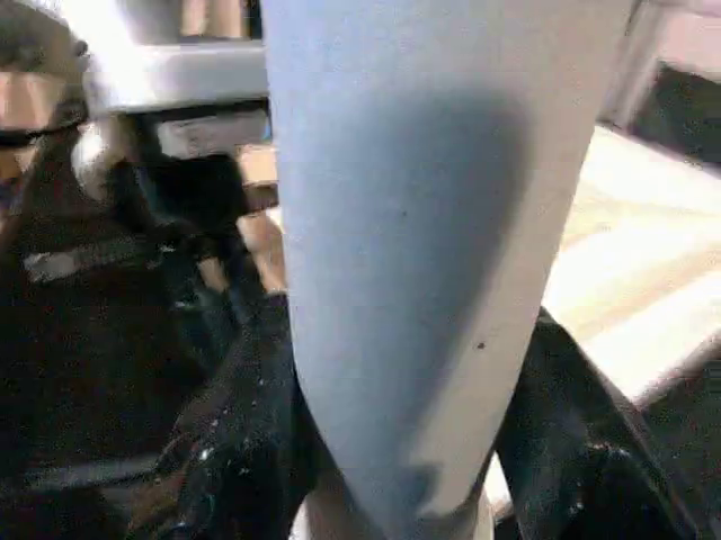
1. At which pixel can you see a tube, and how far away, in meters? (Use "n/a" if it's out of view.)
(428, 258), 0.051 meters
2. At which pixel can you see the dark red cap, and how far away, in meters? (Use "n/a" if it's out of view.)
n/a
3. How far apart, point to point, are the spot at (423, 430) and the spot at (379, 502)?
0.019 meters
